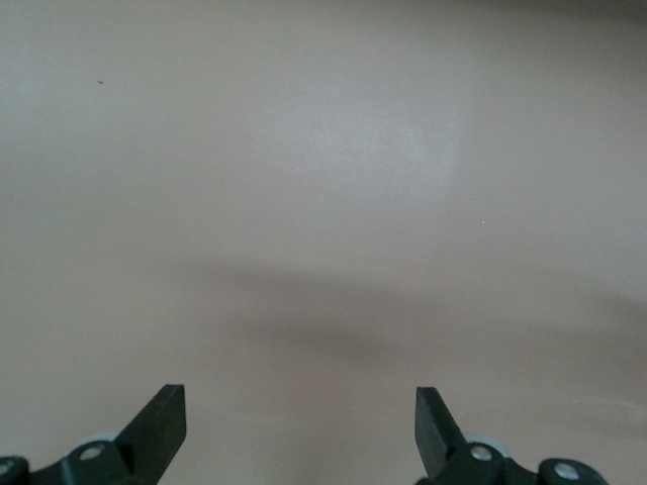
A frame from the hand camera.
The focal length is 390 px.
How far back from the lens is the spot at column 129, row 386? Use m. About 0.614m.
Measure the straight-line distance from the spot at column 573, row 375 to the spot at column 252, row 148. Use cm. roughly 58.1cm
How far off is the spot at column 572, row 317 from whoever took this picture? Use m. I'd say 0.570m.
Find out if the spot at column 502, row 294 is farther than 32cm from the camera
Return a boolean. True
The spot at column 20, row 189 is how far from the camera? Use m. Depth: 0.581m.
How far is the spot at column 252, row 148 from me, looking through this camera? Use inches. Around 22.0in.
